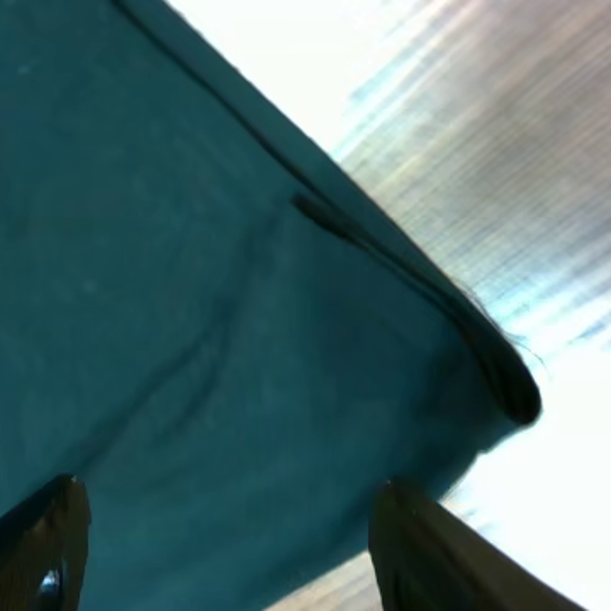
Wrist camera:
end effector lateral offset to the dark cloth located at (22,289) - 10 centimetres to the left.
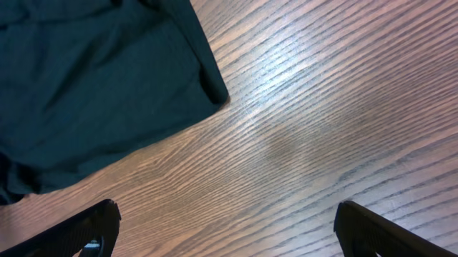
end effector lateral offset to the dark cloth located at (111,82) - 14 centimetres to the left.
